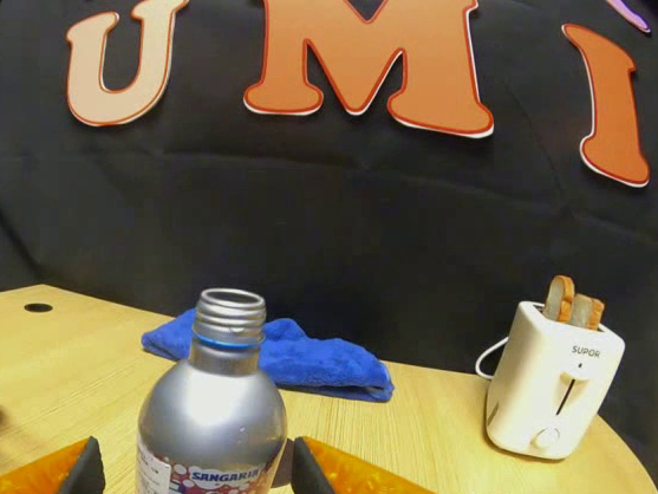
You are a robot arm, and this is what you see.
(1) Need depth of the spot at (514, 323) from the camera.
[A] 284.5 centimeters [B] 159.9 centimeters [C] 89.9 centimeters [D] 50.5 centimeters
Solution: D
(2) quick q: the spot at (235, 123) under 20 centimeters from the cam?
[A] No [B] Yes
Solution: A
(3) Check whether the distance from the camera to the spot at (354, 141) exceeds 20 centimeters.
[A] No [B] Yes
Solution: B
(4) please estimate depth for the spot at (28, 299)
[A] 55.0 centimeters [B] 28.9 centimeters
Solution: A
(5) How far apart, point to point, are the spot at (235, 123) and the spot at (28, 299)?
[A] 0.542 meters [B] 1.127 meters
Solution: A
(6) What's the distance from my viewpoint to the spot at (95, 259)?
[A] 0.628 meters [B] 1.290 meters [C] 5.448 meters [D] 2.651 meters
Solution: A
